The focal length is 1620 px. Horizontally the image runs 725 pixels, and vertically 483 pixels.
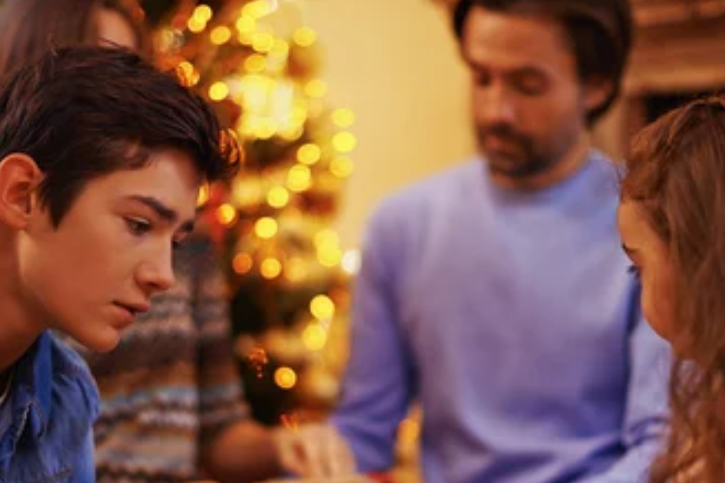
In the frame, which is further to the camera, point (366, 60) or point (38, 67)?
point (366, 60)

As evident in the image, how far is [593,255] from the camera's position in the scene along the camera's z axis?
2859 mm

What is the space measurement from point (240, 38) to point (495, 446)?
1276mm

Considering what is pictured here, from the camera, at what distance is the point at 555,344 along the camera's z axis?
9.23ft

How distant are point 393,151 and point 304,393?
1442 millimetres

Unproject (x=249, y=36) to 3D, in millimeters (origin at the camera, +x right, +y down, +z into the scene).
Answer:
(-256, -464, 3701)

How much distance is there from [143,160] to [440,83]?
3.45m

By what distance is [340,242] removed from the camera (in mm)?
5022

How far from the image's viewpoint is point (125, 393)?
8.43 ft

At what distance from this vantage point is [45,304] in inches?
66.0

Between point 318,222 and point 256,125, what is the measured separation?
31cm

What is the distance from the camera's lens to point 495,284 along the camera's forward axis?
290cm

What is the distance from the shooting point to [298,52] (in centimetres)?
385

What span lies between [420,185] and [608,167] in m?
0.36

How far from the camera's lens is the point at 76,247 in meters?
1.66

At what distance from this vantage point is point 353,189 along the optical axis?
5132 mm

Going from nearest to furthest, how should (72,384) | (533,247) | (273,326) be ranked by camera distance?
(72,384), (533,247), (273,326)

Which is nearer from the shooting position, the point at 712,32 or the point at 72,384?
the point at 72,384

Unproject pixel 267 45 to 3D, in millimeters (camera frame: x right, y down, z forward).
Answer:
(-217, -445, 3711)

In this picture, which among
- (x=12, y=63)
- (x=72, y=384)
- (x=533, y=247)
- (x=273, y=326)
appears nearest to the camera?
(x=72, y=384)

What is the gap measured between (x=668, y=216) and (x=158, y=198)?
52 cm

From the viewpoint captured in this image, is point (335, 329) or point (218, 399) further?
point (335, 329)

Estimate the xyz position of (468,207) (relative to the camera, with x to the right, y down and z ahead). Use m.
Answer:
(0.20, -0.06, 2.99)
